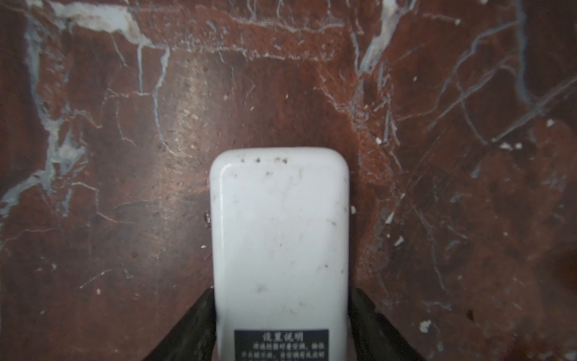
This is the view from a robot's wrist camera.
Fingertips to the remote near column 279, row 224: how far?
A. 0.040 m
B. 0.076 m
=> A. 0.040 m
